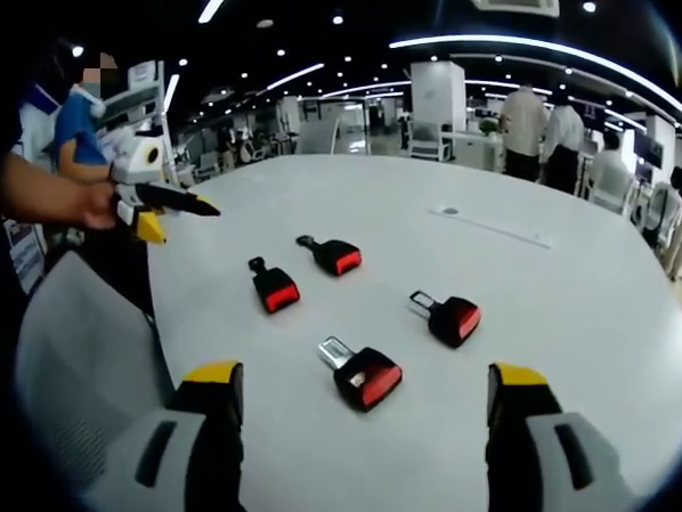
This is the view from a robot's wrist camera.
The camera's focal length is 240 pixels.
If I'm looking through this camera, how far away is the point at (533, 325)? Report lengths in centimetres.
21.5

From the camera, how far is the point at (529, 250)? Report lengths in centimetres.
34.6

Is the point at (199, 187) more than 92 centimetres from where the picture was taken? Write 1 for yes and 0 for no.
1

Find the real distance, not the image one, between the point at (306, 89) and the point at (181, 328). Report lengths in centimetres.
759.1

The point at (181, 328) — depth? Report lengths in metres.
0.286

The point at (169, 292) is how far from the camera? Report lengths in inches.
14.4

